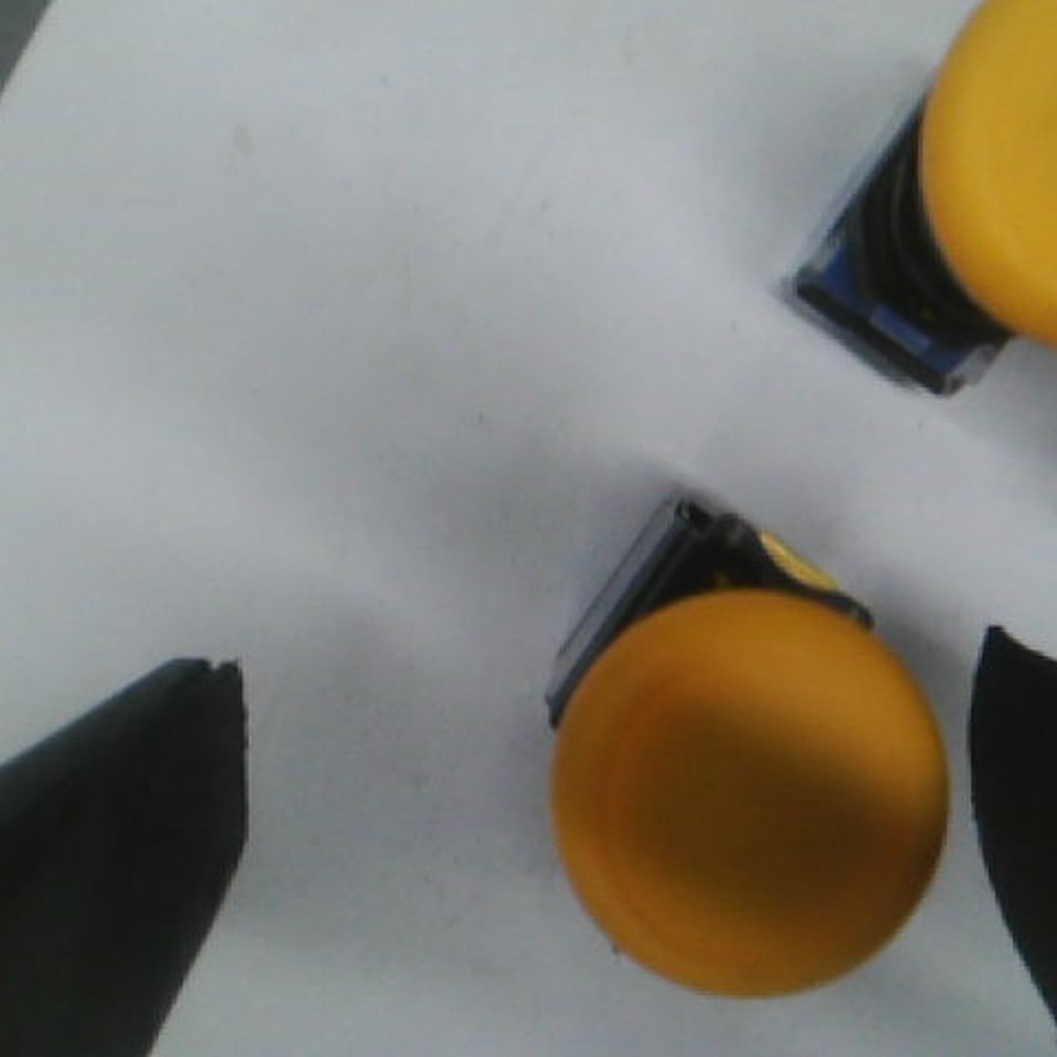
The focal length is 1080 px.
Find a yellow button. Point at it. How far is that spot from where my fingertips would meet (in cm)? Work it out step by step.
Where the fingertips would meet: pixel (605, 792), depth ≈ 11.6 cm
Yellow button: pixel (752, 758), depth ≈ 10.1 cm
Ahead = object depth - fingertip depth = 10.1 - 11.6 = -1.5 cm
Right of the fingertips ≈ 1.4 cm
Down from the fingertips ≈ -0.7 cm
Distance = sqrt(ahead^2 + right^2 + down^2) = sqrt((-1.5)^2 + 1.4^2 + (-0.7)^2) = 2.2 cm
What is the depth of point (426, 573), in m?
0.176
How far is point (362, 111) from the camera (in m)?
0.171
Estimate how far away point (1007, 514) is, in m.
0.177
